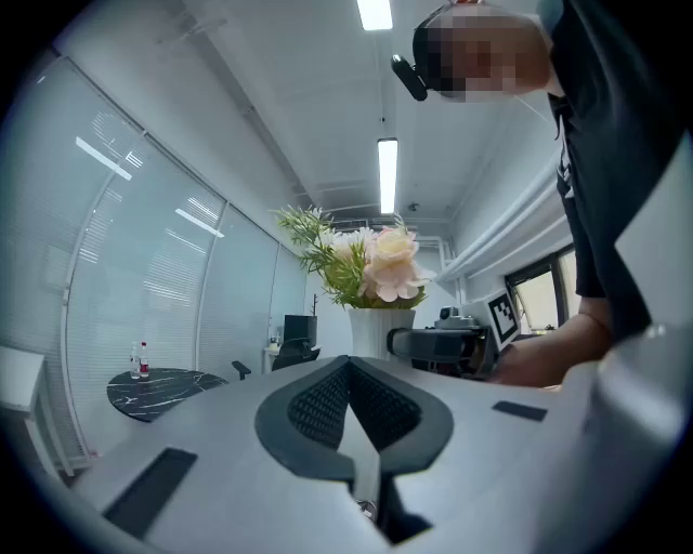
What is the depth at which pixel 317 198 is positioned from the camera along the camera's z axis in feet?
9.52

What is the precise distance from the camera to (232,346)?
153.4 centimetres

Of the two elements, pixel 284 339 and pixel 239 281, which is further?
pixel 284 339

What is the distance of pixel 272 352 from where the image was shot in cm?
199.1

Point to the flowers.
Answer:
(373, 265)

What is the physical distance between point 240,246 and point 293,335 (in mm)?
1423

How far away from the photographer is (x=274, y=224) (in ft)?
7.79

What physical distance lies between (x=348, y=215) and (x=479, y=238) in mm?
2563

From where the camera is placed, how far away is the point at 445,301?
3.04 meters

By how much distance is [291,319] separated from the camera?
7.612ft

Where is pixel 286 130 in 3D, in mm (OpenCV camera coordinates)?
(-812, -1943, 1664)

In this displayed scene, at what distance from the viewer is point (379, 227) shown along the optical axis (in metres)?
3.14

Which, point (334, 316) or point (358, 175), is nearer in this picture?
point (358, 175)

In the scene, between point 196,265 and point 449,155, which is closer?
point 196,265

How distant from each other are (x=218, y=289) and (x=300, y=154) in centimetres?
214.5

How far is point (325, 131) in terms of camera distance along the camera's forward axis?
1743 mm

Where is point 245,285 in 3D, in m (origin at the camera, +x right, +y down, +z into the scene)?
(-1.259, 0.106, 1.821)

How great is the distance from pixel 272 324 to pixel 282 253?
3.784 ft
